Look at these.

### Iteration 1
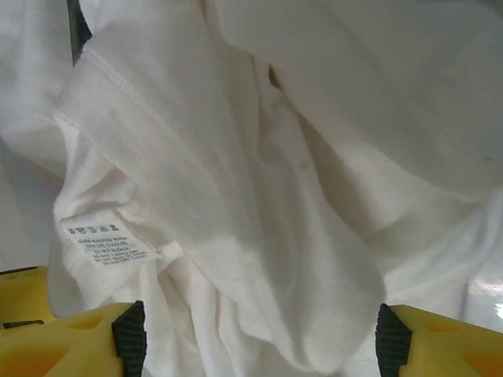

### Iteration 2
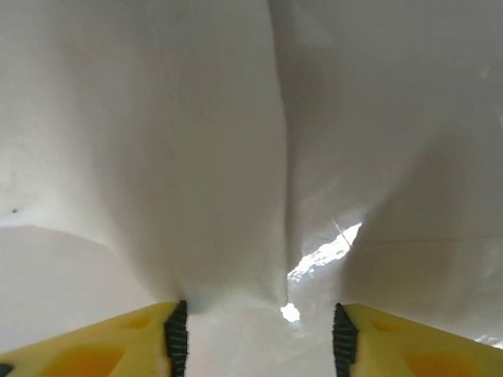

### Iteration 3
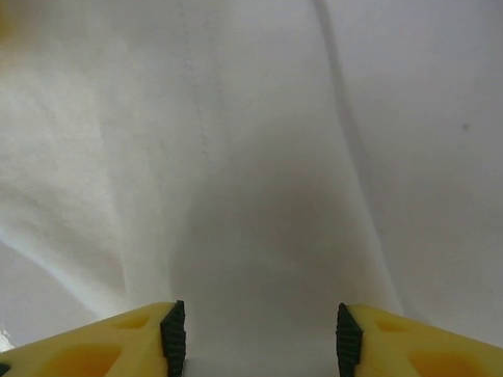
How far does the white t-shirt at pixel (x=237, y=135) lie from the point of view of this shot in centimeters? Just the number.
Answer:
10.9
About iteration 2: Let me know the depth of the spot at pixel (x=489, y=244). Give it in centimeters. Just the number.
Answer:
7.7
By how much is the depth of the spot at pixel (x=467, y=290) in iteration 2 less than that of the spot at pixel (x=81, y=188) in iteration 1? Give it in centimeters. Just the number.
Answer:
5.2
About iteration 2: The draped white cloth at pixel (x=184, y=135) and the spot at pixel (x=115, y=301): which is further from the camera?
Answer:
spot at pixel (x=115, y=301)
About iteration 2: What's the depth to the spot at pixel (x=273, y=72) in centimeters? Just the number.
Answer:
7.3
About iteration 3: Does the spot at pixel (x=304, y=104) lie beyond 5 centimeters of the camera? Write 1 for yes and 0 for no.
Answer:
1
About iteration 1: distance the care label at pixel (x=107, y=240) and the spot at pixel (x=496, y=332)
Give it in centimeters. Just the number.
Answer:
11.5
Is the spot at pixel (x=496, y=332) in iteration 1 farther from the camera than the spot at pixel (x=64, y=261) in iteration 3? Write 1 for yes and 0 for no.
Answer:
0
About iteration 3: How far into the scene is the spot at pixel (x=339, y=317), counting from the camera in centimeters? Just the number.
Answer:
9.3
